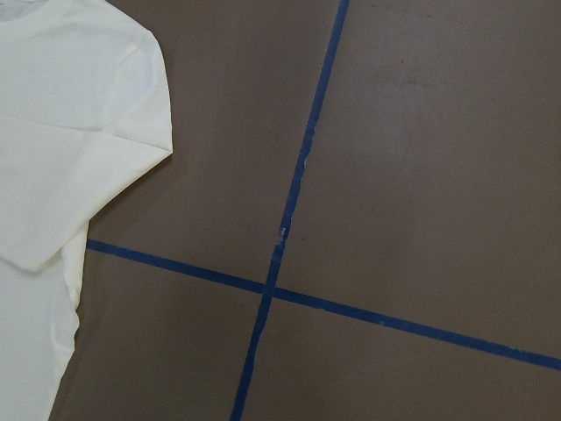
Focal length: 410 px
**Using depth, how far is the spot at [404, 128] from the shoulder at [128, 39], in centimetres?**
31.9 cm.

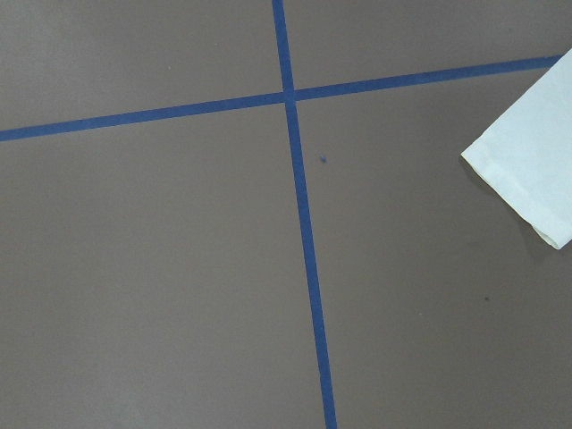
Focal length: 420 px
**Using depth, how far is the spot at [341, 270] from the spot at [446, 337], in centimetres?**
11.1 cm.

